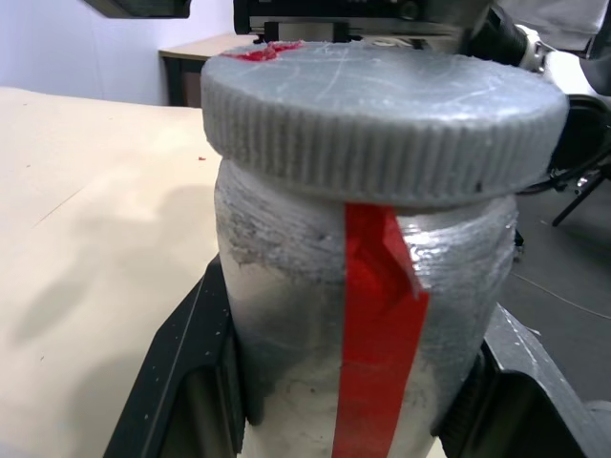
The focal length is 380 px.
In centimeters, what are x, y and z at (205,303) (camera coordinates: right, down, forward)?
(-1.8, 1.3, 6.6)

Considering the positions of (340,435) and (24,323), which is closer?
(340,435)

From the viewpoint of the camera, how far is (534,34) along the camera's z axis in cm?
27.4

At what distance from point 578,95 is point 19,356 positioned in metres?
0.399

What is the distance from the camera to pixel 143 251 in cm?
31.3

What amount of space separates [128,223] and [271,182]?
33.2 centimetres

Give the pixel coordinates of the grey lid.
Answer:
[382, 114]

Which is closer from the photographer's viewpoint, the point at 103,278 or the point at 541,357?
the point at 541,357

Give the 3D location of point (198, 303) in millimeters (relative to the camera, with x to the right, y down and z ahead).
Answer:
(-19, 13, 67)

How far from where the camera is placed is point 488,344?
0.062 m

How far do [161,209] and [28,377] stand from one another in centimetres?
19.2

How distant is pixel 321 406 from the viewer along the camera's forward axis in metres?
0.061

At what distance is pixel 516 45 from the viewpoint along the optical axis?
0.864 feet

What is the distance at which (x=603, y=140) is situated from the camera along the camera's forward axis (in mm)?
273

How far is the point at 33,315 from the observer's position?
24.9cm

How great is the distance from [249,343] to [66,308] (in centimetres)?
25.1

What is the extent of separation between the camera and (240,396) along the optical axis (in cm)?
6.7

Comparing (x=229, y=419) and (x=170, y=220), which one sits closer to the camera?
(x=229, y=419)
